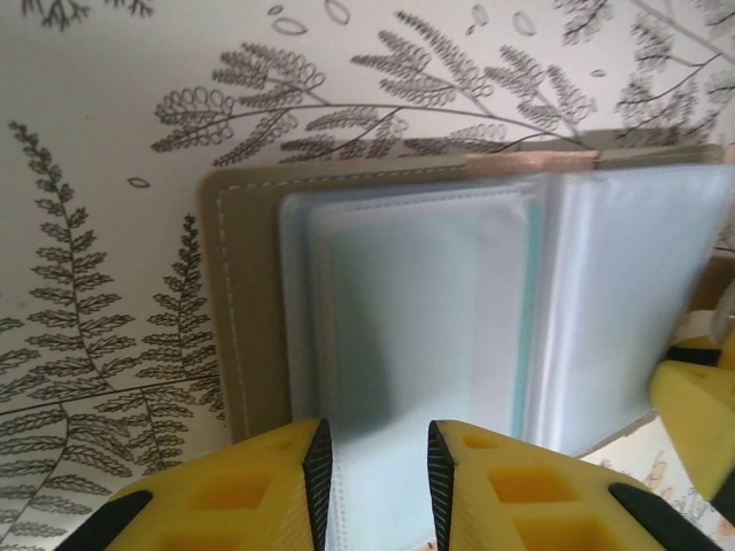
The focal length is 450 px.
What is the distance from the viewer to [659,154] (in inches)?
5.49

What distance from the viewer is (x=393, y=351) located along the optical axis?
0.321 feet

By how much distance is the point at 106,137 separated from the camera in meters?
0.07

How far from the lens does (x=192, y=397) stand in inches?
3.62

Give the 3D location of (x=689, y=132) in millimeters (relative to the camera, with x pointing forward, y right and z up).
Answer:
(144, 103, 47)

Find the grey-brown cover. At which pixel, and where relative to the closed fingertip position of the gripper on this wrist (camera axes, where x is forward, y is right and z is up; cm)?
[244,310], offset (-0.2, -2.8, 2.7)

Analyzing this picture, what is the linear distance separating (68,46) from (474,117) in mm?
80

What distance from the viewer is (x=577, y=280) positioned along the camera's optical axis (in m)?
0.12

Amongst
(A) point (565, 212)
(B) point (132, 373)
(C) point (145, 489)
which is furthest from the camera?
(A) point (565, 212)

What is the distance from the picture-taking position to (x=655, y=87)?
0.13 metres

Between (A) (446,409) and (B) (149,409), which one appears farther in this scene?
(A) (446,409)

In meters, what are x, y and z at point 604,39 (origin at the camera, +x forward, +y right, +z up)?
(0.117, 0.062, 0.063)

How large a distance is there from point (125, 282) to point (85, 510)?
0.05m

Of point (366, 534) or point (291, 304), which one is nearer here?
point (291, 304)

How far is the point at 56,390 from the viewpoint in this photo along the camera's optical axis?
80 millimetres

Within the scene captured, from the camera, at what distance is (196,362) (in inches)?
3.56

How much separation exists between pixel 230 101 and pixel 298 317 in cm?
4.3

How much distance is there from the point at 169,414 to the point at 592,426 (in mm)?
129
